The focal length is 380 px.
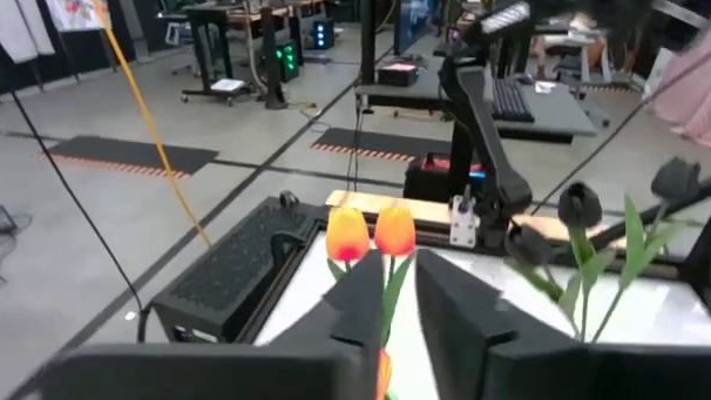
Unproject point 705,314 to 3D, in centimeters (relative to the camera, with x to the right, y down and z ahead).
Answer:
(59.4, 19.5, 61.9)

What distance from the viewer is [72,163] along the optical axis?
303.8 cm

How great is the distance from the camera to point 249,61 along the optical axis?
4479 mm

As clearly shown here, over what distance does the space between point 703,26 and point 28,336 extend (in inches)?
91.94

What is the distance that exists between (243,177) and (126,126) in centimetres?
171.0

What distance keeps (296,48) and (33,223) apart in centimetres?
334.2

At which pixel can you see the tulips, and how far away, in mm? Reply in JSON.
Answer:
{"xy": [397, 231], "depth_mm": 306}

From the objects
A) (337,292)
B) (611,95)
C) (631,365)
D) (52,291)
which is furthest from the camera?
(611,95)

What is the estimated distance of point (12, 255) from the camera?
7.055 feet

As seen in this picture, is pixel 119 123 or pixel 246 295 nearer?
pixel 246 295

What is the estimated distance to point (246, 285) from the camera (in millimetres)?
1074

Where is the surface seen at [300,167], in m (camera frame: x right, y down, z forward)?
(-0.416, -0.251, 2.944)

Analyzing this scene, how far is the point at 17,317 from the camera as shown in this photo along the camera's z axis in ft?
5.807

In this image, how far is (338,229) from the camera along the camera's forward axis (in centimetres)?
29.4

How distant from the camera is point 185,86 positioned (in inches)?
184.67

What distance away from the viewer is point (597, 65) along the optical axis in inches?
136.79

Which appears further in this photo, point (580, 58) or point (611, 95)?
point (611, 95)

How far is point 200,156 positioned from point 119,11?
11.209 ft
